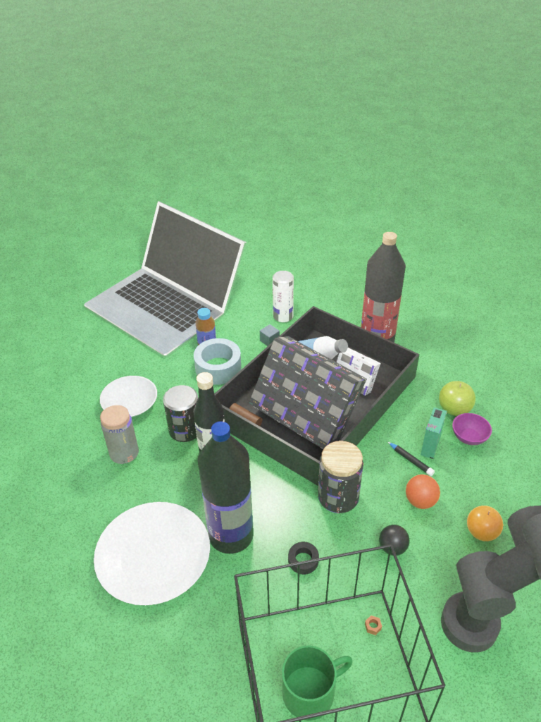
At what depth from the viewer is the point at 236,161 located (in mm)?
2423

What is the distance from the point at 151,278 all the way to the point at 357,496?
90.9 centimetres

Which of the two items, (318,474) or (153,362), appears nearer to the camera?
(318,474)

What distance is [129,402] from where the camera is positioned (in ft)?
5.146

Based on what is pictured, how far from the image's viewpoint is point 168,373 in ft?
5.391

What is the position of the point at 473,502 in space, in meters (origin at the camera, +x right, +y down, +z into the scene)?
(0.407, 0.284, 1.361)

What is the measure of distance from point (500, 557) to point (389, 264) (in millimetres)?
706

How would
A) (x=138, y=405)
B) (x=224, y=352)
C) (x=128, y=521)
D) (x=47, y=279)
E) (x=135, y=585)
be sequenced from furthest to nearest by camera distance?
(x=47, y=279), (x=224, y=352), (x=138, y=405), (x=128, y=521), (x=135, y=585)

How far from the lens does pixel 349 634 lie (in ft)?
3.838

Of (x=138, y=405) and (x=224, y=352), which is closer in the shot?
(x=138, y=405)

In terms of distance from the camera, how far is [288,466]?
1.425m

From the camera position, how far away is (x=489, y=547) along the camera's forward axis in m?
1.287

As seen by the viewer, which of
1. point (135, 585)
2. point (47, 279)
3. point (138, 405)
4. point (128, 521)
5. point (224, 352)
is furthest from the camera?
point (47, 279)

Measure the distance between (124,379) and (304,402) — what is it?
1.475 ft

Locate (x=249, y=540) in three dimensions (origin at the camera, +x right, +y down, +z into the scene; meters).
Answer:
(-0.041, 0.341, 1.288)

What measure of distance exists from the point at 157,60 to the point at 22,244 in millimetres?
1518

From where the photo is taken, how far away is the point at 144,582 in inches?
48.91

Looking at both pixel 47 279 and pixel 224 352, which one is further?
pixel 47 279

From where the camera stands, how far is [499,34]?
3.334 m

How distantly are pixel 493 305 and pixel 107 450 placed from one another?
1.064 meters

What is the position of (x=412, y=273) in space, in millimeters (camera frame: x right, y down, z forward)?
(402, -246, 1919)

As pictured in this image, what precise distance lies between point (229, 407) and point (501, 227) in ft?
3.635

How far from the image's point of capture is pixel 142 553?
128.5 cm
